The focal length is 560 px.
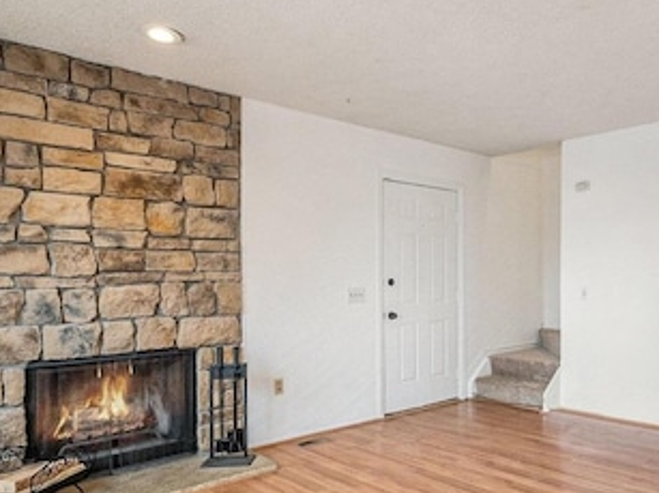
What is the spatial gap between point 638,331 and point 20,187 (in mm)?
4378

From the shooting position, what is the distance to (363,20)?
3.03m

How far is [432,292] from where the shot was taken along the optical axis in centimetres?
545

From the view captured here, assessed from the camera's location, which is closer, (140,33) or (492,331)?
(140,33)

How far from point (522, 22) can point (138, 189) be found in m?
2.55

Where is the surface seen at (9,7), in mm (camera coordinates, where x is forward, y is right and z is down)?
(3301, -1429, -1096)

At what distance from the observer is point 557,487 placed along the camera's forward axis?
9.81 ft

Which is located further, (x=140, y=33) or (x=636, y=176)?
(x=636, y=176)

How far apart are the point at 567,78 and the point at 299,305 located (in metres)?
2.58

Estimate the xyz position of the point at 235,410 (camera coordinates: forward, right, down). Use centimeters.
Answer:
(409, -61, 116)

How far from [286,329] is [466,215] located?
2.28m

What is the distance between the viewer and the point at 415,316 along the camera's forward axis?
5.31 metres

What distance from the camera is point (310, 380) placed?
4602 mm

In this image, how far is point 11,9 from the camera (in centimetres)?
332

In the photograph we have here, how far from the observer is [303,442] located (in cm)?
435

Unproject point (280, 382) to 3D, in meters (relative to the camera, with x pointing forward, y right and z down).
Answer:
(4.46, -0.34, 1.06)

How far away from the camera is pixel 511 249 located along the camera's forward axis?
20.1 ft

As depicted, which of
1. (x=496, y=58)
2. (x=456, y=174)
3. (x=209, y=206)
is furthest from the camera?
(x=456, y=174)

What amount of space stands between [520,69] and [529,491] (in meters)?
2.57

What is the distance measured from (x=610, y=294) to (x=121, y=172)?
380 centimetres

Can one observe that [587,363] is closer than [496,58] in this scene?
No

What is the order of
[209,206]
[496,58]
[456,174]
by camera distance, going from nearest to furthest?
[496,58] < [209,206] < [456,174]

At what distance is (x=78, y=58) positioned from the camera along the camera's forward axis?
12.9 ft
